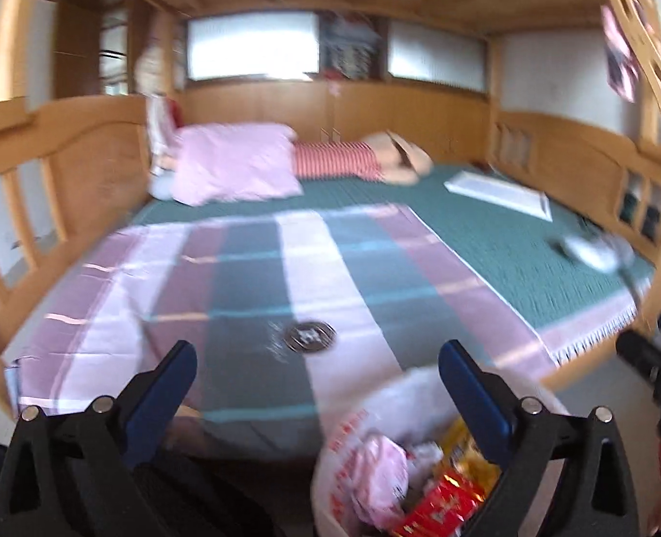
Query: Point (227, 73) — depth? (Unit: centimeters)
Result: 130.5 centimeters.
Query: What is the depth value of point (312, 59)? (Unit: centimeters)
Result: 134.8 centimeters.
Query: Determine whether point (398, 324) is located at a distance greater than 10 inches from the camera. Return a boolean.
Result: True
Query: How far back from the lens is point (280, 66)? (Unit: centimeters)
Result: 133.9 centimeters.
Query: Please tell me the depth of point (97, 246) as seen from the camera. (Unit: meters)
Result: 0.657 meters.
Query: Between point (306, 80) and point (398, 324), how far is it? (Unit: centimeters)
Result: 141.2 centimeters.
